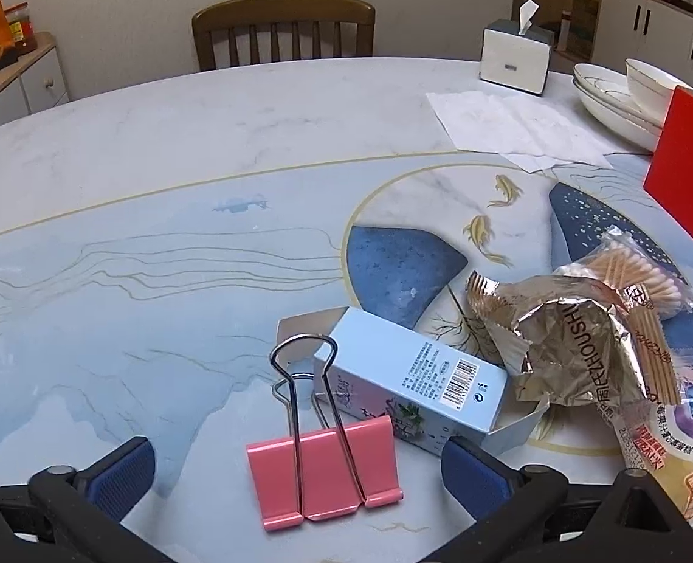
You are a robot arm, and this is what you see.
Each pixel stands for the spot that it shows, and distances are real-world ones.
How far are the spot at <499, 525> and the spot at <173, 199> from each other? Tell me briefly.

Just about 29.2 cm.

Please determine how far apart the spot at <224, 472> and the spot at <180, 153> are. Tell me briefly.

Roughly 28.4 cm in a straight line.

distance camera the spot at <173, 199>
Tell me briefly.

30.1 cm or so.

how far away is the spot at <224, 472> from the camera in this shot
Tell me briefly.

Maybe 15.9 cm.

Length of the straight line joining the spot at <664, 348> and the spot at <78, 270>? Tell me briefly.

That's roughly 30.8 cm.

